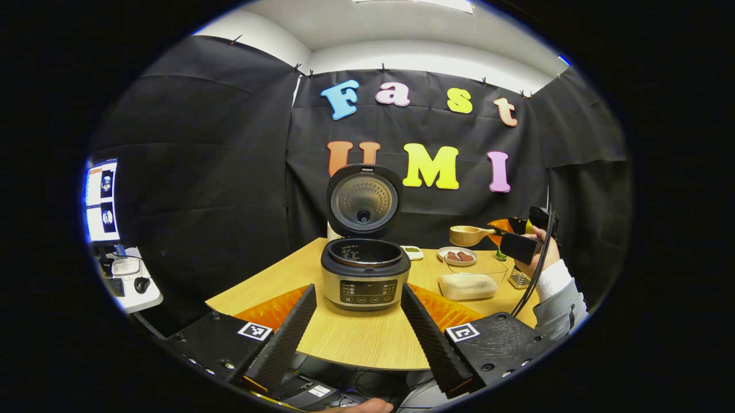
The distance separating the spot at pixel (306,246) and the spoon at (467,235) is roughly 27.0 inches.
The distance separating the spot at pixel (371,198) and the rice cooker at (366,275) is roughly 9.9 inches.
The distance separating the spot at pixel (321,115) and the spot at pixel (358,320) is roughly 46.5 inches.
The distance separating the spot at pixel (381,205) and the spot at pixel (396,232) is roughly 22.2 inches.
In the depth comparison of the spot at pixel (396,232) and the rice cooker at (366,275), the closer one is the rice cooker at (366,275).
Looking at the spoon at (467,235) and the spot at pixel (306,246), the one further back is the spot at pixel (306,246).
